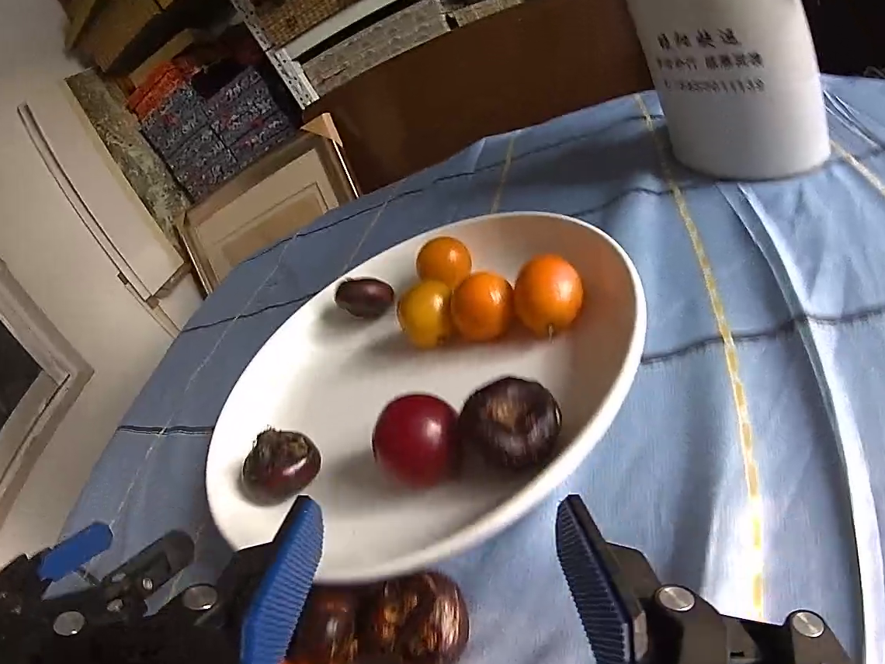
If the white jug and the small red fruit at pixel column 418, row 427 traded places in a tray, with the white jug moving to where the small red fruit at pixel column 418, row 427 is, which way in the image would the white jug move, left or right? left
With y measured upward from the image's bottom edge, is the y of the small red fruit at pixel column 418, row 427 greater than the y of the white jug? no
If the small red fruit at pixel column 418, row 427 slides right in the image, does the sideways gap between it and the white jug get smaller? yes
Using screen coordinates where y increases downward, is the dy needed to move a cursor from the white jug to the small red fruit at pixel column 418, row 427 negative or positive? positive
